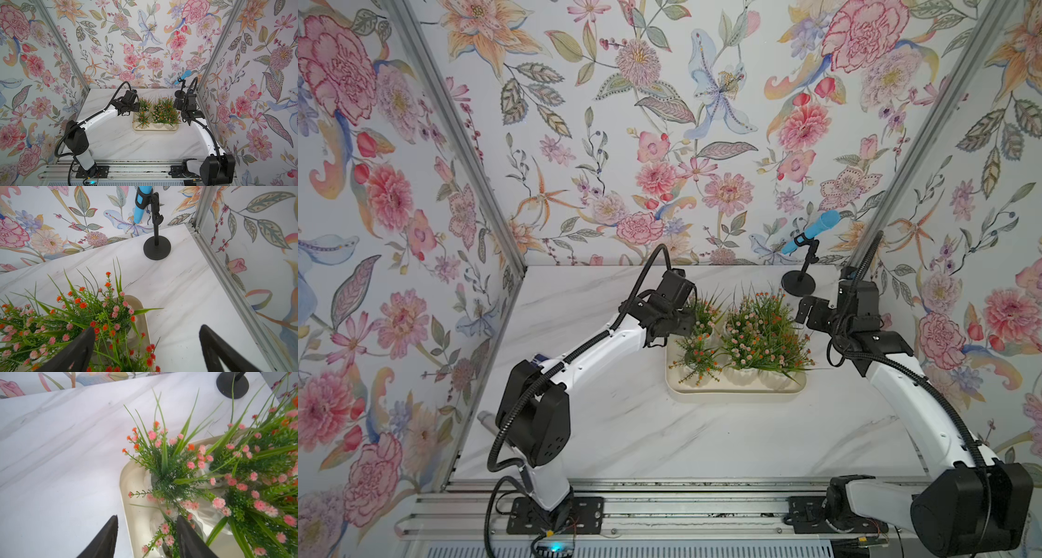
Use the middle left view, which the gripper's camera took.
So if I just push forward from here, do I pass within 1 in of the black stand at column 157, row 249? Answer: no
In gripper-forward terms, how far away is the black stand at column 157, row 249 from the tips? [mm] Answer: 348 mm forward.
